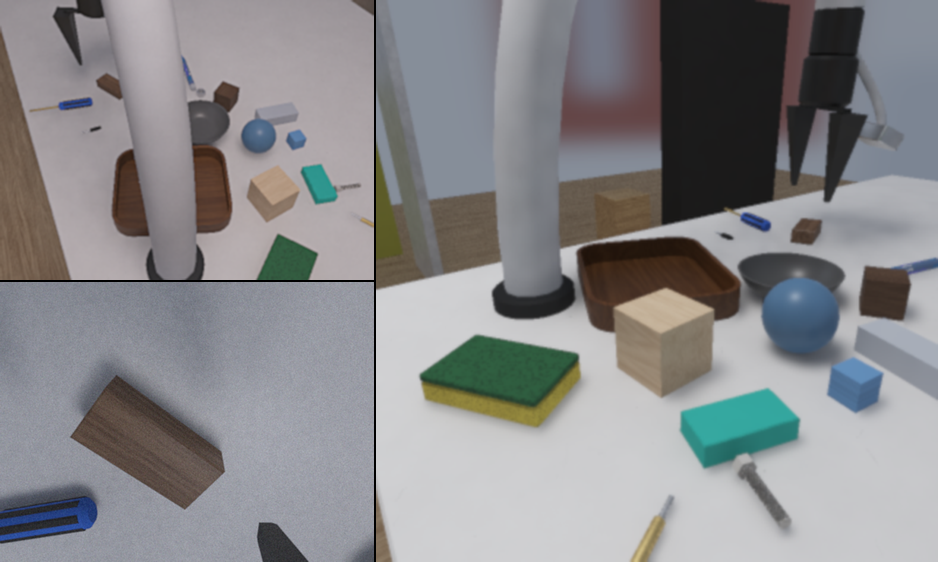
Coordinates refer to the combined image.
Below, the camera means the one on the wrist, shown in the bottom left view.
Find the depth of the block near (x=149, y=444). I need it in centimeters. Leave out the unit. 14
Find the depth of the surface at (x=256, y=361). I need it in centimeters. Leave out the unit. 14
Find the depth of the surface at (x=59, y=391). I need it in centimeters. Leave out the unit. 15
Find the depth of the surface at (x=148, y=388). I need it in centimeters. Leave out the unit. 15
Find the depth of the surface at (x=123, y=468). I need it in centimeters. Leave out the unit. 14
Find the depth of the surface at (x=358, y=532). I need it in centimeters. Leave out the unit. 19
